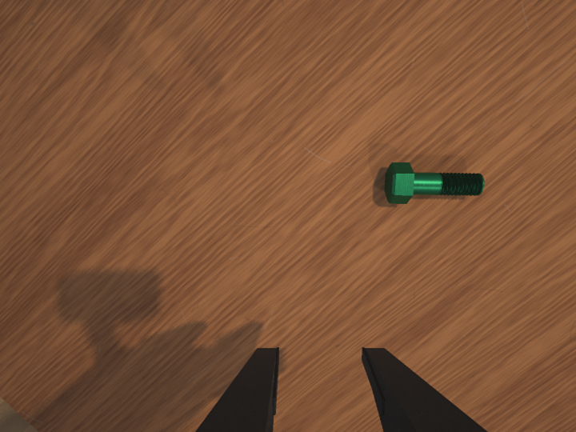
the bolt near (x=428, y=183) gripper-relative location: right by 81 millimeters, up by 56 millimeters, forward by 118 millimeters
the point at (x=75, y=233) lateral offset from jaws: left by 179 millimeters
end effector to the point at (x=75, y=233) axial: 146 millimeters
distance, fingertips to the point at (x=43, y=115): 264 millimeters
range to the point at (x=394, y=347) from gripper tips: 174 millimeters
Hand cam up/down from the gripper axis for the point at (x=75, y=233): up
